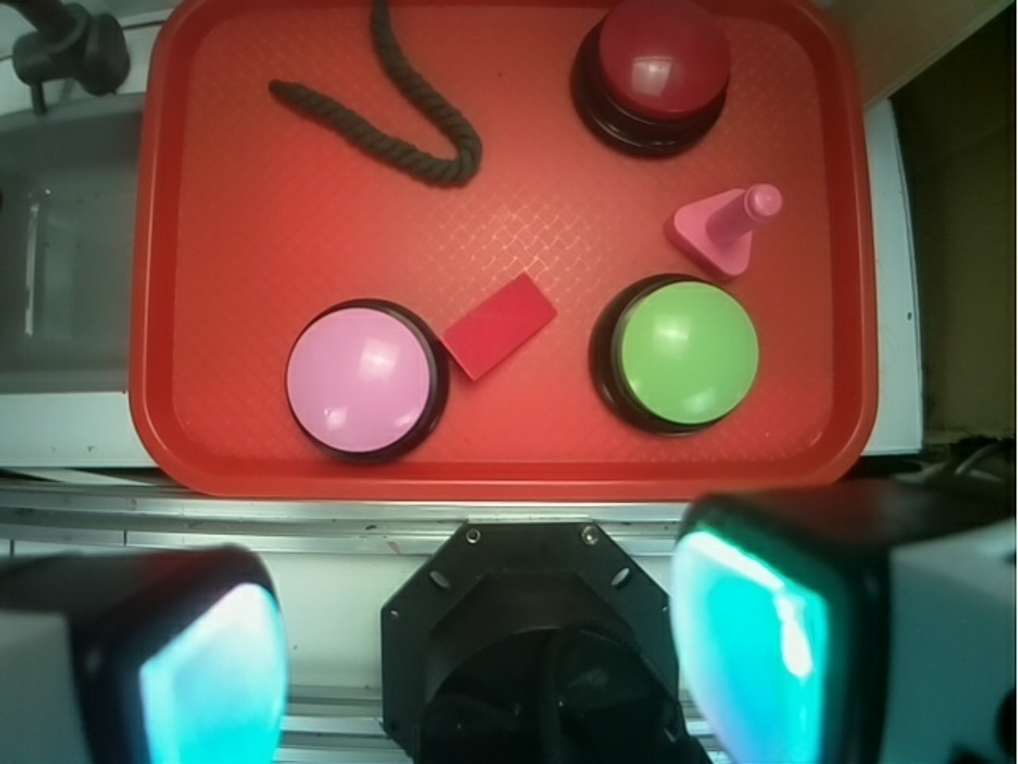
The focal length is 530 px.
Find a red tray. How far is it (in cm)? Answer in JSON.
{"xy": [193, 239], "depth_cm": 28.5}
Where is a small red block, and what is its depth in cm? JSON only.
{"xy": [497, 327], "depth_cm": 27.6}
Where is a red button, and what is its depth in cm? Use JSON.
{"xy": [660, 67], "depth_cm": 25.9}
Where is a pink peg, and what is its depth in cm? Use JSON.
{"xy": [724, 228], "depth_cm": 26.3}
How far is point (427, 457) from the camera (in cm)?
28.5
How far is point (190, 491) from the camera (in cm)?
28.3
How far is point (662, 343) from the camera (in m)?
0.258
